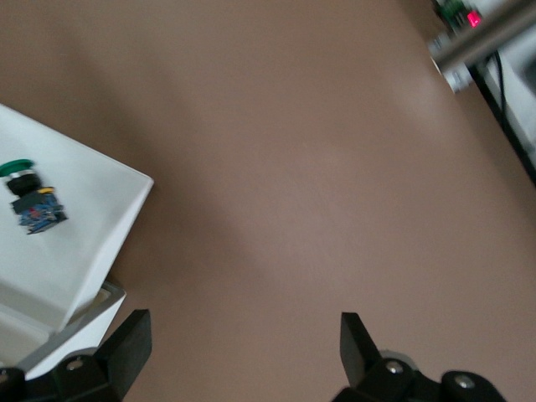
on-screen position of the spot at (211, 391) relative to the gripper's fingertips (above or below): Below.
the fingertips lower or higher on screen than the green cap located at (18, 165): Lower.
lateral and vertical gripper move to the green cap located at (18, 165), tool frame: Left by 264 millimeters / up by 78 millimeters.
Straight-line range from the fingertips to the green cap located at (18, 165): 341 millimeters.
